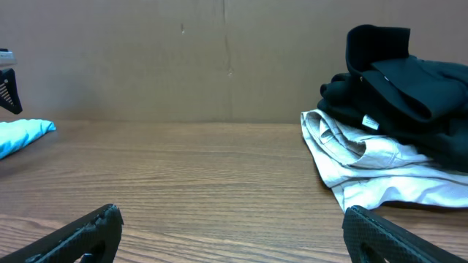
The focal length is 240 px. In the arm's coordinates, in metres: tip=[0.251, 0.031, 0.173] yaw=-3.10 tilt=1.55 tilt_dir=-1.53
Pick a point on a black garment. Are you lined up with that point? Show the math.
Black garment: pixel (405, 90)
Going straight down, the gripper lands: below the picture
Error right in the picture ≈ 0.224 m
Error up in the picture ≈ 0.230 m
Picture right, in the arm's axes = (cos(yaw), sin(yaw)) = (cos(-3.10), sin(-3.10)) = (-0.999, -0.042)
Picture up, in the arm's axes = (-sin(yaw), cos(yaw)) = (0.042, -0.999)
Move = error right · picture right + error up · picture up = 0.224 · (-0.999, -0.042) + 0.230 · (0.042, -0.999) = (-0.214, -0.239) m
Goal = tip + move = (0.251, 0.031) + (-0.214, -0.239) = (0.037, -0.208) m
Distance to move = √((-0.214)² + (-0.239)²) = 0.321 m
Lined up (within 0.02 m)? 0.321 ≥ 0.02, so no
